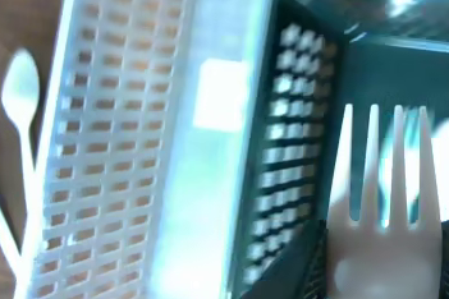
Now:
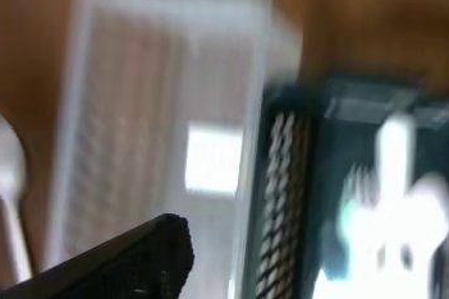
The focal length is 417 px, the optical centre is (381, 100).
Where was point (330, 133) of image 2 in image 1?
[358, 61]
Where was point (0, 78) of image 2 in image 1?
[18, 1]
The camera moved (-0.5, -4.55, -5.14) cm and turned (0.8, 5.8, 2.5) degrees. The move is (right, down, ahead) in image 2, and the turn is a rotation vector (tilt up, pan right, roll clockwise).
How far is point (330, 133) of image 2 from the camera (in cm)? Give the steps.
Match in image 1: (358, 61)
Lens distortion: small
With the camera's turn undone = (358, 61) rotated by (-0.8, -5.8, -2.5) degrees = (314, 68)
Disparity in y = 68 − 133 = -65 px
Pixels from centre = 68 − 100 = -32 px
Depth = (focal length × move down − pixels from centre × move ahead) ÷ disparity = (417 × (-4.55) − (-32) × (-5.14)) ÷ (-65) = (-1897.35 − 164.48) ÷ (-65) = -2061.83 ÷ (-65) = 31.7 cm
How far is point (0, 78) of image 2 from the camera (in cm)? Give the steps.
Match in image 1: (18, 1)
Lens distortion: too large to triangulate
Depth ≈ 37.0 cm
